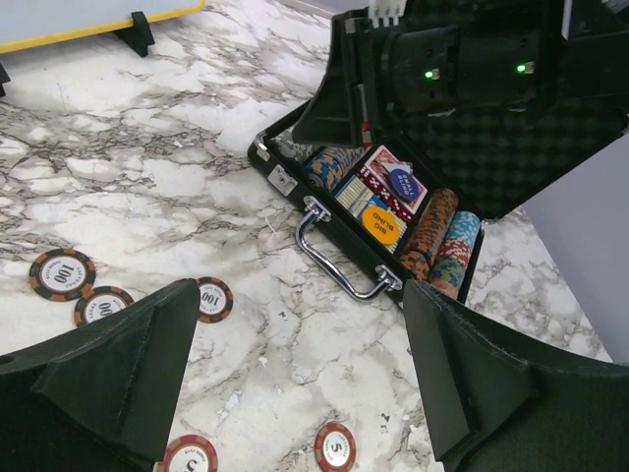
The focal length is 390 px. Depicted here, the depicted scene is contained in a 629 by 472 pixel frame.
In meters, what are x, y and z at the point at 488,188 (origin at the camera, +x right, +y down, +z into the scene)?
(0.240, -0.074, 0.538)

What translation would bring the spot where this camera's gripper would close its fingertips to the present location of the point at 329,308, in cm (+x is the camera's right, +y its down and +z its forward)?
(1.9, 4.8, 23.6)

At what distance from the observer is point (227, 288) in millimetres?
334

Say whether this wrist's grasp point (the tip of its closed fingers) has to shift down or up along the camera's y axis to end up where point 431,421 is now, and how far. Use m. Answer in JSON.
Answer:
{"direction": "down", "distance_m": 0.035}

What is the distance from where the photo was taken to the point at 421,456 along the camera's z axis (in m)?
0.360

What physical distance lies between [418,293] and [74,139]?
1.068 ft

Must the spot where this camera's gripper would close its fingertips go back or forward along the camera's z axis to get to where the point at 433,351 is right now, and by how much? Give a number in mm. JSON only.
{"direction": "back", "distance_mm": 36}

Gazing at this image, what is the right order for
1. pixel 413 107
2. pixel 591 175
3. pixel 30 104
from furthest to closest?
pixel 591 175, pixel 30 104, pixel 413 107

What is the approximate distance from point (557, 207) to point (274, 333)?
62.3 centimetres

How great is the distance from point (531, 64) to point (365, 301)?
0.256 metres

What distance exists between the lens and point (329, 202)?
39.8cm

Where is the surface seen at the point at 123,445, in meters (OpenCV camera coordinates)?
(-0.046, 0.049, 0.091)

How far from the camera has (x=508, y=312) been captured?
0.552 metres

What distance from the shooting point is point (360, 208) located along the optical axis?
1.409 feet

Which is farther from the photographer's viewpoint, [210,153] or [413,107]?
[210,153]

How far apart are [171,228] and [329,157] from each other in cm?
18.2

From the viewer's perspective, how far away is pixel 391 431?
356mm

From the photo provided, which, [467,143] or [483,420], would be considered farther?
[467,143]

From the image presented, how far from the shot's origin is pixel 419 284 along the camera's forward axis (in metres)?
0.133

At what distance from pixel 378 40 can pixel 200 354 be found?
26.7 centimetres

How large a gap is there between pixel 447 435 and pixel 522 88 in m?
0.224

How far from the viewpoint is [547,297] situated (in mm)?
635

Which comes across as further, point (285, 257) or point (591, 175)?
point (591, 175)

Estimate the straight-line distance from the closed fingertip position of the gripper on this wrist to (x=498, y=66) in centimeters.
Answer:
19.8

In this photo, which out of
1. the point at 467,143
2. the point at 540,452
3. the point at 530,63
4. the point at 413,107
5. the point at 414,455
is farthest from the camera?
the point at 467,143

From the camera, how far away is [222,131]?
418mm

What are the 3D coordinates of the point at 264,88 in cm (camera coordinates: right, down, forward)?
(-6.8, -19.6, 49.2)
